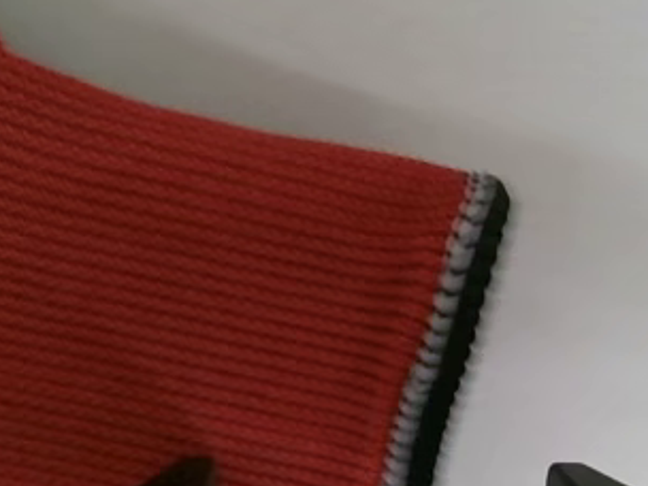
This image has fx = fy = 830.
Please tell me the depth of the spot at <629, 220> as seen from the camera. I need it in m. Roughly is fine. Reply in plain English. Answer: The camera sees the spot at <629, 220> at a depth of 0.13 m.
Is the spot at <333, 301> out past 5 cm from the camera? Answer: Yes
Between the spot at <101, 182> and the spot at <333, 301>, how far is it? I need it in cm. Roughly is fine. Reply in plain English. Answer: Measured in 3D, the distance from the spot at <333, 301> to the spot at <101, 182> is 3 cm.
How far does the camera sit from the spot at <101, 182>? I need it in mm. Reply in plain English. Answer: The z-distance from the camera to the spot at <101, 182> is 106 mm.
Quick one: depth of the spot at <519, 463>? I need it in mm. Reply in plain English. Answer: In this image, the depth of the spot at <519, 463> is roughly 124 mm.
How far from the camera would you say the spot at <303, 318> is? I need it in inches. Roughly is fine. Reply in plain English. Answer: The depth of the spot at <303, 318> is 4 in.
